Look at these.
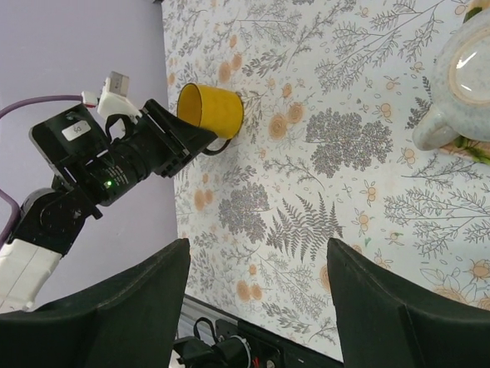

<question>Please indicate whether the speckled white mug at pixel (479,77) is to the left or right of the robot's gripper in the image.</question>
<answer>right</answer>
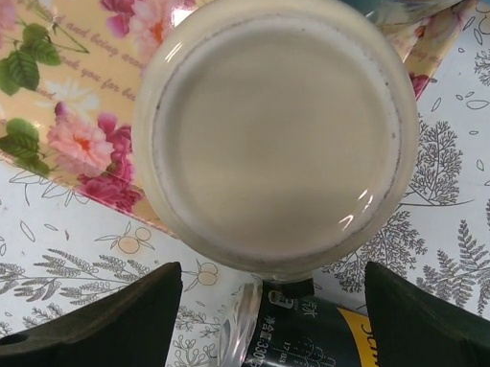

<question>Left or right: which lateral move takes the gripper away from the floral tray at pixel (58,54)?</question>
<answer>right</answer>
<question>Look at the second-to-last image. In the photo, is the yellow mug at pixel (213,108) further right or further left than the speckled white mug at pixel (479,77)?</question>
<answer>left</answer>
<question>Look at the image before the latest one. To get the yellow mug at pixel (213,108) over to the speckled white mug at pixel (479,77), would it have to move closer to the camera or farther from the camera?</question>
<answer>closer</answer>
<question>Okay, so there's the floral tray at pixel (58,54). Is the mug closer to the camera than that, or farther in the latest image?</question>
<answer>closer</answer>
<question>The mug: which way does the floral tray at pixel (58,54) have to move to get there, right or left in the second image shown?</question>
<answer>right</answer>
